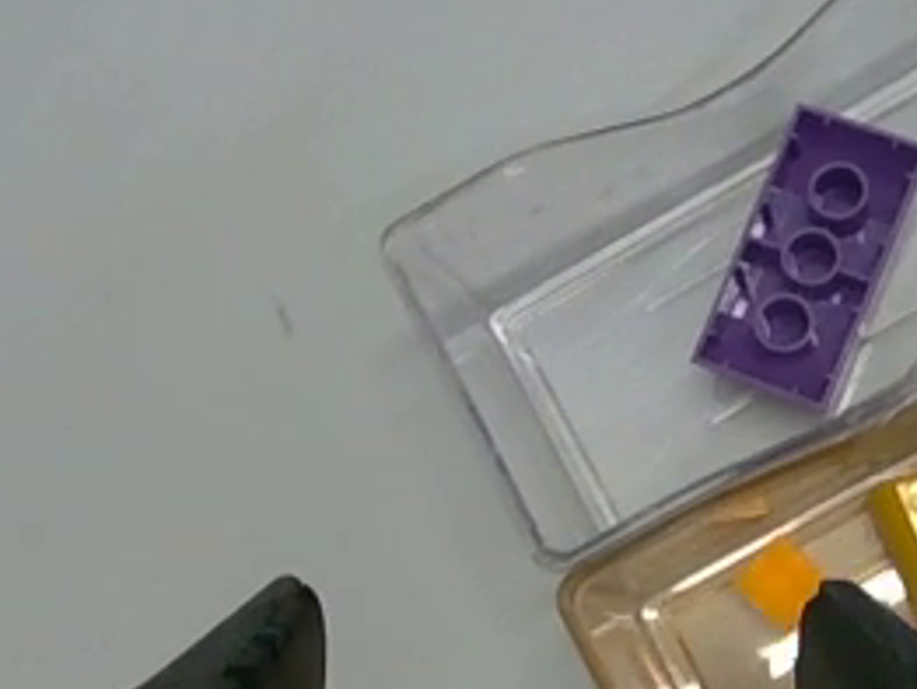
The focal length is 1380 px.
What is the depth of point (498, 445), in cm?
33.4
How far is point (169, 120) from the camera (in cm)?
36.7
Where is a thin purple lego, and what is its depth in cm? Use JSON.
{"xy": [782, 330], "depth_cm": 30.3}
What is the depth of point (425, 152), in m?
0.351
